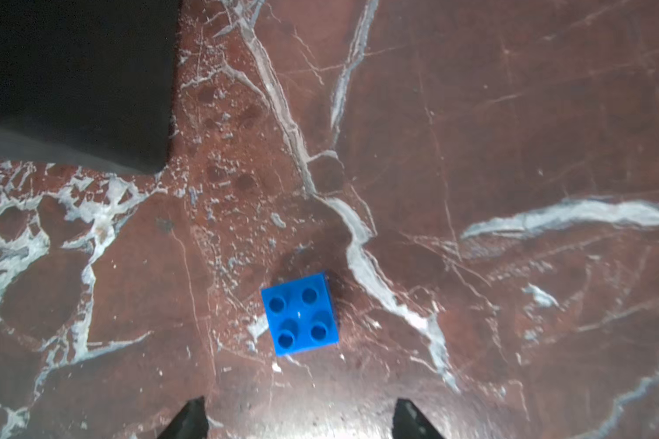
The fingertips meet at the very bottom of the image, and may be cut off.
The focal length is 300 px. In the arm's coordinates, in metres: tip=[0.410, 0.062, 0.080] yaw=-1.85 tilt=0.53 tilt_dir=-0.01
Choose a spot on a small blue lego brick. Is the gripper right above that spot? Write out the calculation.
Small blue lego brick: at (297, 302)
Spot straight below the gripper: (317, 351)
Error right in the picture ≈ -0.008 m
Error up in the picture ≈ 0.028 m
Picture right, in the arm's axes = (cos(yaw), sin(yaw)) = (cos(-1.85), sin(-1.85)) = (-0.276, -0.961)
Picture up, in the arm's axes = (-sin(yaw), cos(yaw)) = (0.961, -0.276)
Move = error right × picture right + error up × picture up = -0.008 × (-0.276, -0.961) + 0.028 × (0.961, -0.276) = (0.029, 0.000) m
New position = tip + move = (0.410, 0.062) + (0.029, 0.000) = (0.439, 0.062) m
Distance to move = √(0.029² + 0.000²) = 0.029 m
Lined up (within 0.02 m)? 0.029 ≥ 0.02, so no
